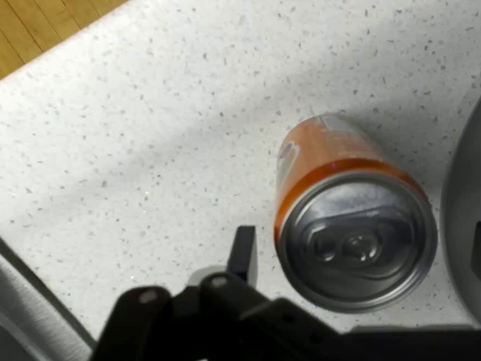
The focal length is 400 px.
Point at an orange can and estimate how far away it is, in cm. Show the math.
Location: (355, 232)
Edge pixels: (288, 277), (394, 165)
Size in pixels = sqrt((394 - 288)^2 + (277 - 165)^2) = 154 px
True size ≈ 5.2 cm
Depth = focal length * true size / size in pixels = 400 * 5.2 / 154 = 13.5 cm
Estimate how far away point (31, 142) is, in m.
0.226
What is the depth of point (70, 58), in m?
0.211
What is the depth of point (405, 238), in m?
0.135
